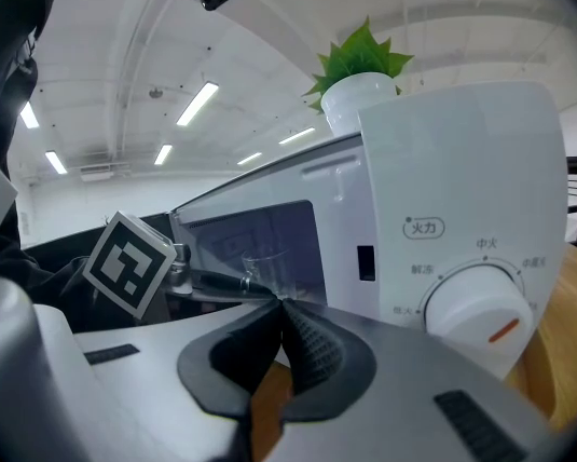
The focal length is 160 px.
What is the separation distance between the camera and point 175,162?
4.614 m

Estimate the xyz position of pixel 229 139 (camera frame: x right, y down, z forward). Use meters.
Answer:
(-2.032, -3.116, 4.889)

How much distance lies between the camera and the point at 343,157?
0.266 feet

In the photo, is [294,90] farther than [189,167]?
No

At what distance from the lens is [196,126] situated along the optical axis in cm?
365.7

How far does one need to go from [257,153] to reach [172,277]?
20.708 ft

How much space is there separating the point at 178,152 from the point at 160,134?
1.172 meters

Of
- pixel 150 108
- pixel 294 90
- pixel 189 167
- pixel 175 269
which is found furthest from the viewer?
pixel 189 167

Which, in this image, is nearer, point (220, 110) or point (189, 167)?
point (220, 110)

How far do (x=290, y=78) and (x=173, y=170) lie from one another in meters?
4.639

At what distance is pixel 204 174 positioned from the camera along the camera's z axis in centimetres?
549.1

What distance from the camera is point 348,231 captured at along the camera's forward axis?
0.301 feet

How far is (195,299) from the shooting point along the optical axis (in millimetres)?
134

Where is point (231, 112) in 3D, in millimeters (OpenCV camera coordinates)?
(-1518, -3145, 3570)

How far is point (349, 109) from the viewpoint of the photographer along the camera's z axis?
15.3 cm

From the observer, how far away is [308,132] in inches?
184.96

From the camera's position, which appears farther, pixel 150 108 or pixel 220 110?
pixel 220 110

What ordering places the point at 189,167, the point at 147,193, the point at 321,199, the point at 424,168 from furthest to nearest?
the point at 189,167, the point at 147,193, the point at 321,199, the point at 424,168

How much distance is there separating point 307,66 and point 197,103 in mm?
1949

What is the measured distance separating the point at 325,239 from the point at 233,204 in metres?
0.093

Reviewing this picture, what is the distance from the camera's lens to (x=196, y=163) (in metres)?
5.072

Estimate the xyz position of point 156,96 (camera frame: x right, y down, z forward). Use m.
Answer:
(-1.920, -1.930, 1.502)

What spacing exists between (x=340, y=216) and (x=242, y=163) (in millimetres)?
6537
